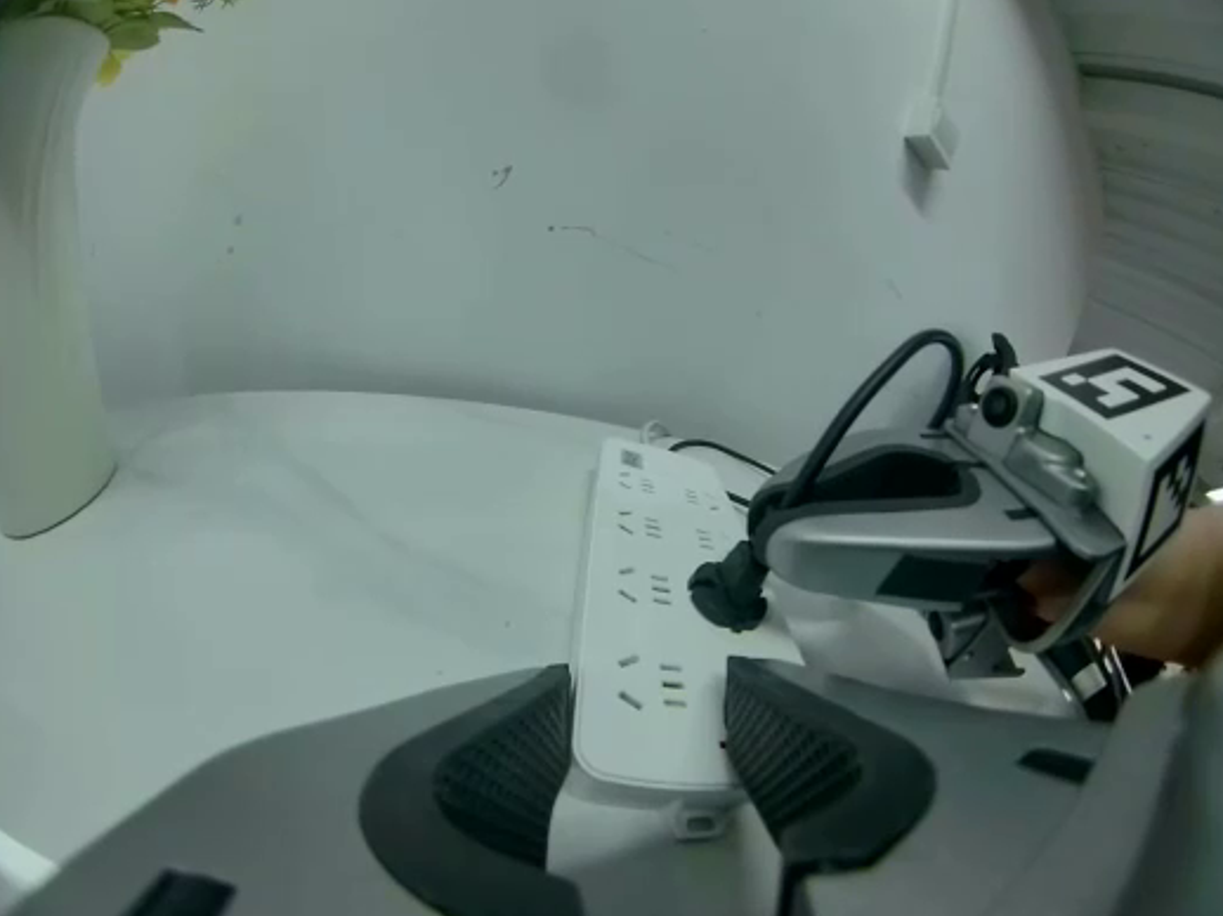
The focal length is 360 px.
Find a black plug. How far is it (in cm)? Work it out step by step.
Pixel: (726, 591)
Opposite edges: (715, 562), (753, 627)
Apparent size = sqrt((753 - 715)**2 + (627 - 562)**2) = 75 px
Physical size ~ 3.2 cm
Distance = focal length * physical size / apparent size = 360 * 3.2 / 75 = 15.4 cm
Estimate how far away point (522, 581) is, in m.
0.161
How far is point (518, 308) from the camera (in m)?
0.311
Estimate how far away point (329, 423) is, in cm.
21.0
